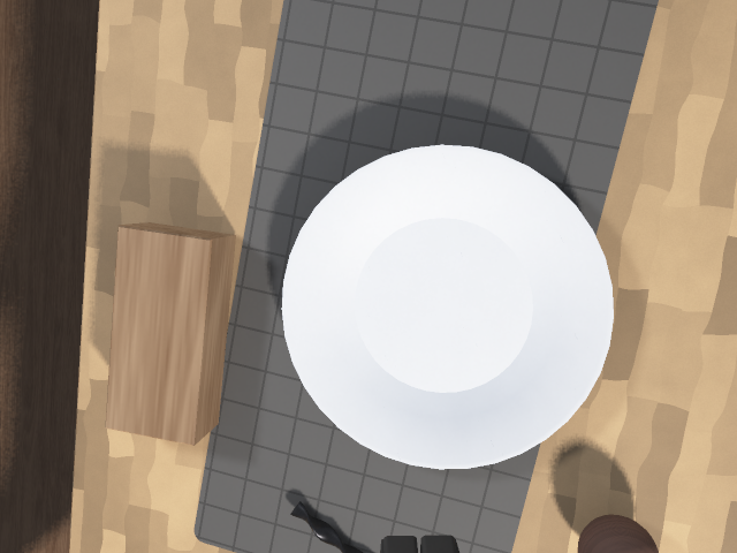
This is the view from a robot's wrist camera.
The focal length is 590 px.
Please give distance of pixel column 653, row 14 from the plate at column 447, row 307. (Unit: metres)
0.19 m
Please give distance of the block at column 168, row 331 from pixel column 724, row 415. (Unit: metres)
0.32 m
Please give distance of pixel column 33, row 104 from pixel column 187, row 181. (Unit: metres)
0.46 m
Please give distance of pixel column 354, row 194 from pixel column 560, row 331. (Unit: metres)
0.14 m
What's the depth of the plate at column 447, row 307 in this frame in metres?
0.35 m
